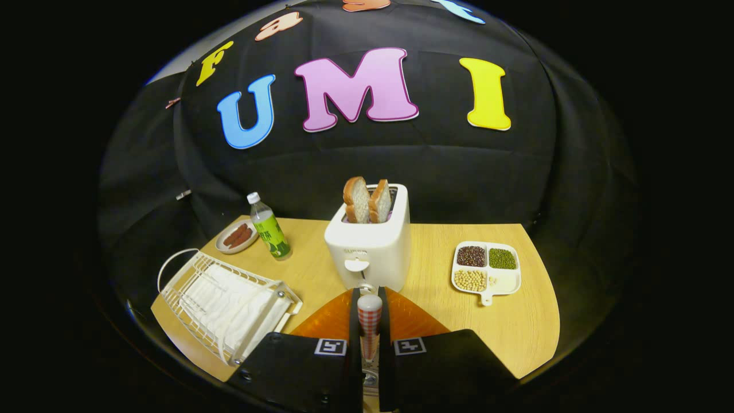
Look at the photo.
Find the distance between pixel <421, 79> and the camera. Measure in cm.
37.9 centimeters
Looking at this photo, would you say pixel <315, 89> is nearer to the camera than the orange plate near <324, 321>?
no
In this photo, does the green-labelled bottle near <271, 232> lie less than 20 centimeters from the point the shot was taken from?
no
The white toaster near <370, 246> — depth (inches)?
9.9 inches
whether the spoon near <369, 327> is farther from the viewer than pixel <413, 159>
no
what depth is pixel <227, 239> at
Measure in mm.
548 millimeters
